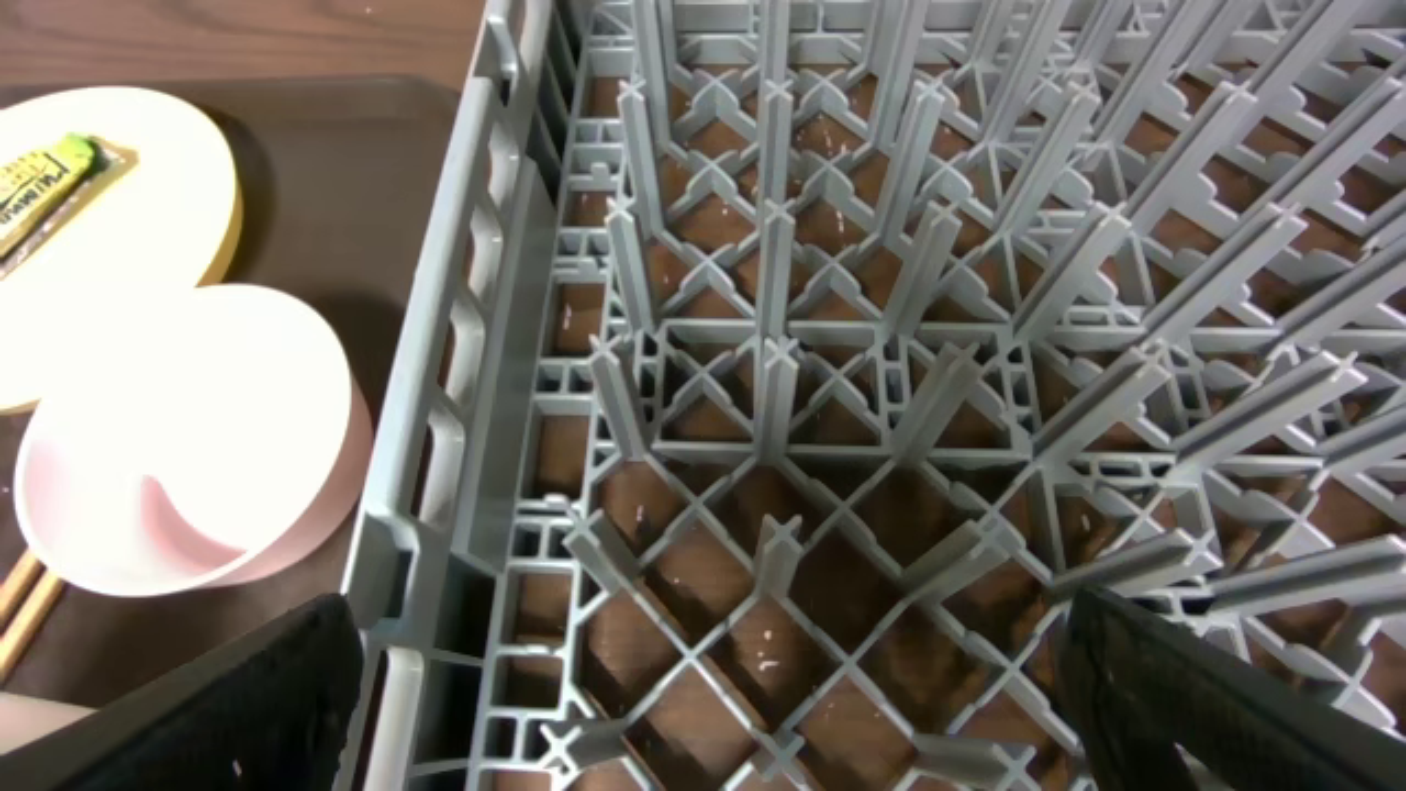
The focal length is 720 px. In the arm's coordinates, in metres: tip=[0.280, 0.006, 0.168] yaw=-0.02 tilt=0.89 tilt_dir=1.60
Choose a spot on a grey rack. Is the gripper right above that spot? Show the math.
Grey rack: at (462, 440)
Where the gripper would land: (724, 713)
Error right in the image ≈ -0.085 m
Error up in the image ≈ 0.078 m
Image right, in the arm's axes = (cos(yaw), sin(yaw)) = (cos(-0.02), sin(-0.02)) = (1.000, -0.020)
Image up, in the arm's axes = (-sin(yaw), cos(yaw)) = (0.020, 1.000)
Move = error right × image right + error up × image up = -0.085 × (1.000, -0.020) + 0.078 × (0.020, 1.000) = (-0.083, 0.080) m
Target = tip + move = (0.280, 0.006) + (-0.083, 0.080) = (0.197, 0.086) m
Length of the move = √((-0.083)² + 0.080²) = 0.115 m
Lined up (within 0.02 m)? 0.115 ≥ 0.02, so no
